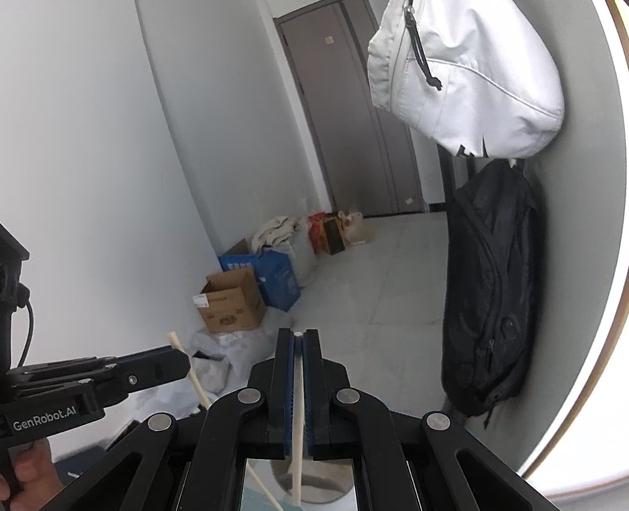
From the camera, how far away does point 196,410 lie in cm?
87.8

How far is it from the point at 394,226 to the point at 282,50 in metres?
1.822

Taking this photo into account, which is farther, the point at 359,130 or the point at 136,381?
the point at 359,130

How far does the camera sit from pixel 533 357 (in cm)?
35.9

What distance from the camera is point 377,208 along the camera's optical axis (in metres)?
2.578

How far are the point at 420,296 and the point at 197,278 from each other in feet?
3.614

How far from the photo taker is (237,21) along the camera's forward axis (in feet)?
5.386

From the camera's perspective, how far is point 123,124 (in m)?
0.961

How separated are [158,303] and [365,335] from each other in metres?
0.919

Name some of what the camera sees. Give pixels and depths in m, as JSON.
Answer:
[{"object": "white round holder", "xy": [328, 499], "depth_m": 0.226}]

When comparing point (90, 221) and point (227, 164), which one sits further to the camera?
point (227, 164)

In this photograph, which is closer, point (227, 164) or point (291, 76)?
point (227, 164)

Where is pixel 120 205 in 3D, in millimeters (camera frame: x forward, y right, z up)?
(974, -783, 209)

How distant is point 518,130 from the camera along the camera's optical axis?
0.231 metres

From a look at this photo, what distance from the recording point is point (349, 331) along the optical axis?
127.7 cm

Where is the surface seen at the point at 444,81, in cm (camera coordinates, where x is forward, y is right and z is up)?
(23.0, 13.1, 17.3)

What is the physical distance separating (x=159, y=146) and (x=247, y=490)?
1.341 meters

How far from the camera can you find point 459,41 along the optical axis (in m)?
0.188
